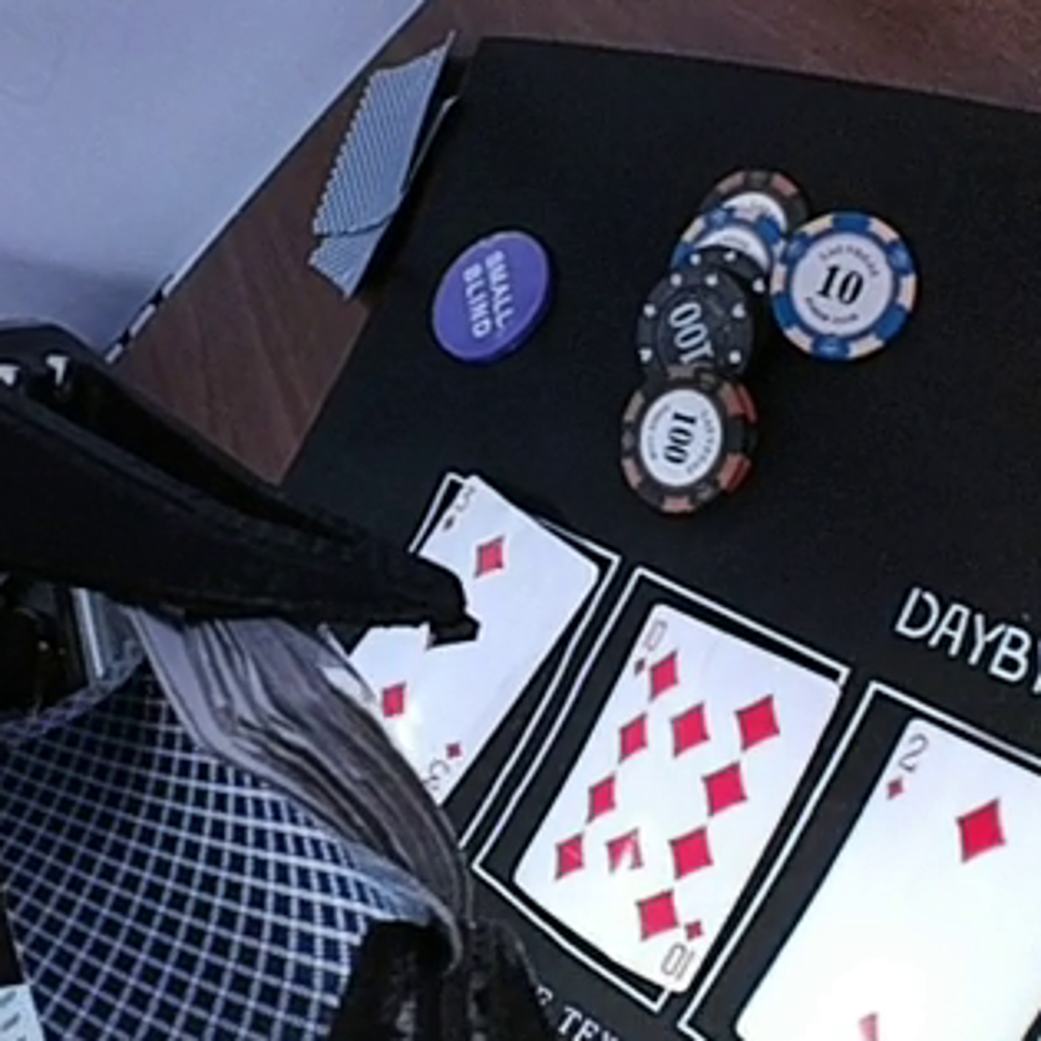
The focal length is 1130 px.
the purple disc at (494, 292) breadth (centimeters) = 4.6
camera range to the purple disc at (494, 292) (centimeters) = 37.1
